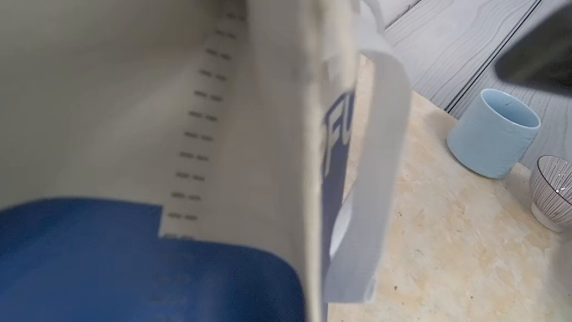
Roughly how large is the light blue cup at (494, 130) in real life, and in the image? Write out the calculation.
Actual span ≈ 12.2 cm
Edges: (469, 168), (517, 98)
Apparent span = √((517 - 469)² + (168 - 98)²) = 85 px
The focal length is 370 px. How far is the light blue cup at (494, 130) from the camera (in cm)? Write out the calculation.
Depth = focal length · actual span / apparent span = 370 · 12.2 / 85 = 53.1 cm
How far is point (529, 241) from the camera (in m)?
0.46
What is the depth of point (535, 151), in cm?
60.9
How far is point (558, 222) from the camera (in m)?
0.46
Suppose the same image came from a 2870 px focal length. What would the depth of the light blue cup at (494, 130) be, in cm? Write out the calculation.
Depth = focal length · actual span / apparent span = 2870 · 12.2 / 85 = 411.9 cm
